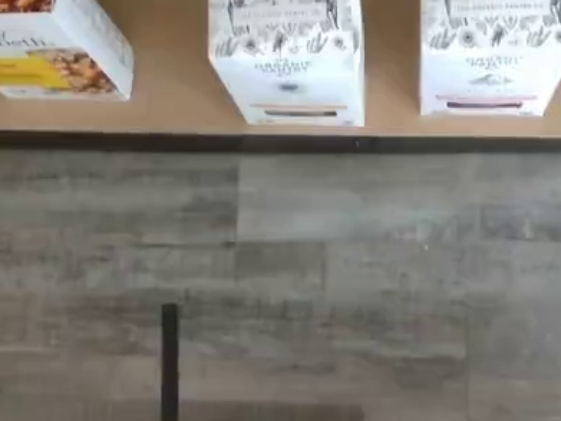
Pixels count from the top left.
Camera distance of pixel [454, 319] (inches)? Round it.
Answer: 35 inches
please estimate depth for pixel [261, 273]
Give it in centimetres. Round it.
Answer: 93 centimetres
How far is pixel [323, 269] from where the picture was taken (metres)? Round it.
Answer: 0.92 metres
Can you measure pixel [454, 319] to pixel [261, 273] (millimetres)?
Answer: 211 millimetres
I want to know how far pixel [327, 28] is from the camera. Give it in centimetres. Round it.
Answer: 70 centimetres
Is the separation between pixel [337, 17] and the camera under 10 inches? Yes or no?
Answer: no
